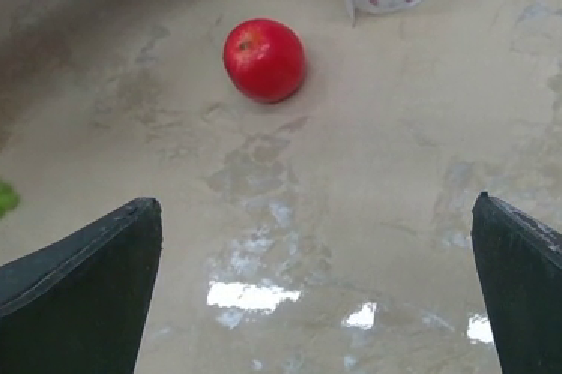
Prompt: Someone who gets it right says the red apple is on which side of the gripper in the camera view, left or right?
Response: left

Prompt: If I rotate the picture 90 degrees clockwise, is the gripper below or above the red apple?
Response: below

